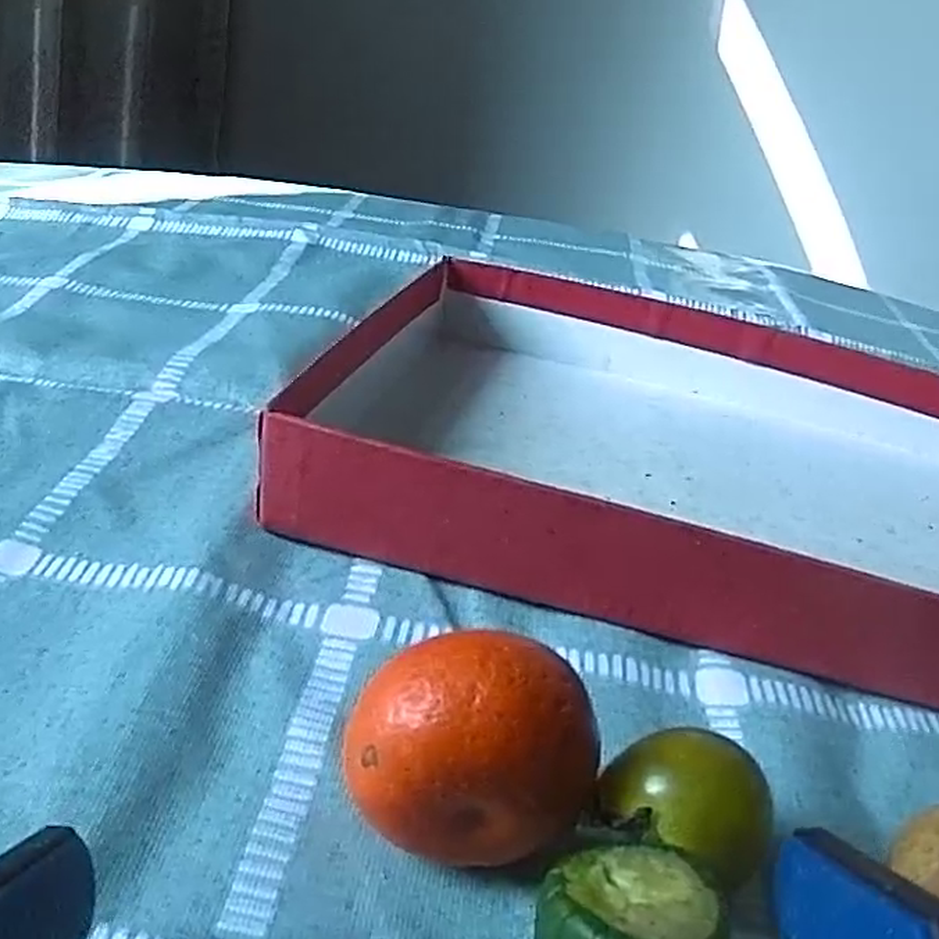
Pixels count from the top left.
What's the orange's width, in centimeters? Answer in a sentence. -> To fit around the orange, the fingers should spread 4.3cm.
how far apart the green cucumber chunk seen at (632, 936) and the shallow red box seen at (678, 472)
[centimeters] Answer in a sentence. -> Between the green cucumber chunk seen at (632, 936) and the shallow red box seen at (678, 472), the distance is 21.9cm.
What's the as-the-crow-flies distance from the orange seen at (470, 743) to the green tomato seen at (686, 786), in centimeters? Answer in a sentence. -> The actual distance between the orange seen at (470, 743) and the green tomato seen at (686, 786) is close to 3.9cm.
